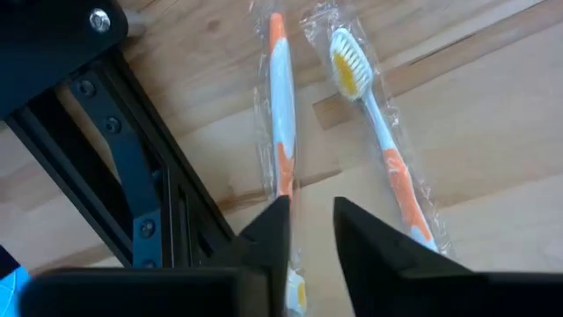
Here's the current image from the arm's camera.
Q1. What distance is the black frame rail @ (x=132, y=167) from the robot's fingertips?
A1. 3.8 in

